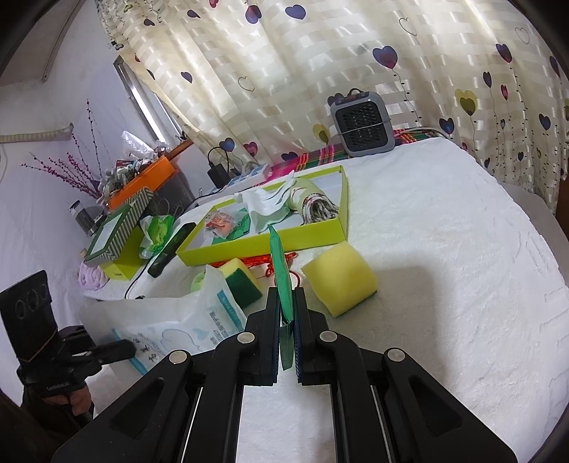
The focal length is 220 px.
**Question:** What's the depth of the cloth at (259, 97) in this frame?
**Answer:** approx. 492 millimeters

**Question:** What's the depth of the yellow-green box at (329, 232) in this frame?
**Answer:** approx. 236 millimeters

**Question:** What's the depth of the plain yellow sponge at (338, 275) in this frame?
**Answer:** approx. 182 millimeters

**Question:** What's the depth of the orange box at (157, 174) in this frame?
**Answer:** approx. 615 millimeters

